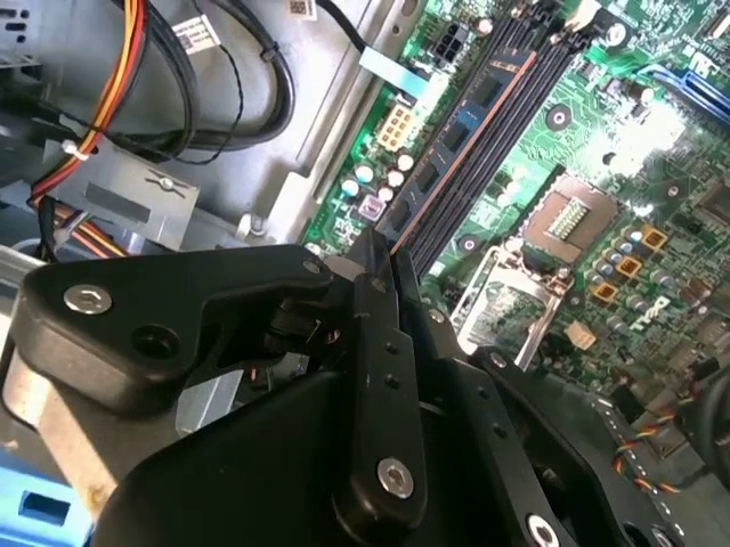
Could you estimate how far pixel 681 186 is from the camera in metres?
0.228

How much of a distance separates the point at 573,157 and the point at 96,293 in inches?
8.59

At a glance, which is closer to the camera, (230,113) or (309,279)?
(309,279)

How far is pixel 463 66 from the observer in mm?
199

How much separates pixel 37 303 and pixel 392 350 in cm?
6.2

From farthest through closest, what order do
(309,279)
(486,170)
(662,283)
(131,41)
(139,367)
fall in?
1. (662,283)
2. (486,170)
3. (131,41)
4. (309,279)
5. (139,367)

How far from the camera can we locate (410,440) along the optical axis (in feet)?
0.231

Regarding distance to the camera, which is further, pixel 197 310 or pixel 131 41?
pixel 131 41

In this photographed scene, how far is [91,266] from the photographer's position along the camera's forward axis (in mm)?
75

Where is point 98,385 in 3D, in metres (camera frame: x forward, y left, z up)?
(0.063, 0.038, -0.016)

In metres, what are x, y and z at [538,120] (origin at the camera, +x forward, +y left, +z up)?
(0.213, -0.083, 0.072)

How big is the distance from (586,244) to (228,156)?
0.640ft

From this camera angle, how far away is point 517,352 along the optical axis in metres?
0.267

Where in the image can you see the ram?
[479, 100]

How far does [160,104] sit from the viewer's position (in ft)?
0.720

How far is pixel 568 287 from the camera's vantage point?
251 mm

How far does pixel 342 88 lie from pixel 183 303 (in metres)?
0.172

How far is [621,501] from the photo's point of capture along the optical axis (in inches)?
3.21
